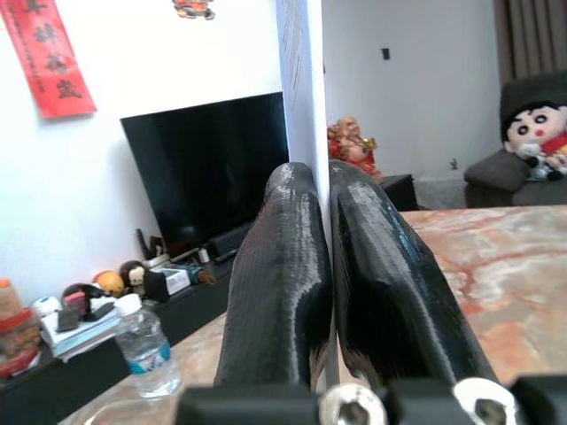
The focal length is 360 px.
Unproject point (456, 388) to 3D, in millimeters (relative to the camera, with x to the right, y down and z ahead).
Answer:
(29, 30, 59)

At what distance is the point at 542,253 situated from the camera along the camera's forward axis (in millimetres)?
502

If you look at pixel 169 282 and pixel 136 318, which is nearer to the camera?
pixel 136 318

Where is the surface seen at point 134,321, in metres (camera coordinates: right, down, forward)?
(-0.181, 0.141, 0.434)

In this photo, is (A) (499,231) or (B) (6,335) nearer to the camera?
(A) (499,231)

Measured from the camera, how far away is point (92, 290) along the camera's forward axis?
1.097 m

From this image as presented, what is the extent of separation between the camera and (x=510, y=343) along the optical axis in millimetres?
357

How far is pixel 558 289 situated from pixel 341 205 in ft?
1.569

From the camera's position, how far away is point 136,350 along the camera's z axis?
1.425 feet

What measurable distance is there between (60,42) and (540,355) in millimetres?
1602

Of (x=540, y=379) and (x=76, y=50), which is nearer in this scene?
(x=540, y=379)

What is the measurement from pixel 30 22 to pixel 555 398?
1642 millimetres

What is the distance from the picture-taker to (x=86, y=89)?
134.6cm

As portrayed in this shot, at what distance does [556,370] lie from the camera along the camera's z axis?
0.313 metres

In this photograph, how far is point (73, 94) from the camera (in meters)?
1.322

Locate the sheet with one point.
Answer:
(301, 79)

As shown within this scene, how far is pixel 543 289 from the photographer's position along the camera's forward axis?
42.4 cm

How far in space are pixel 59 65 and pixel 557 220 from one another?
1.548m
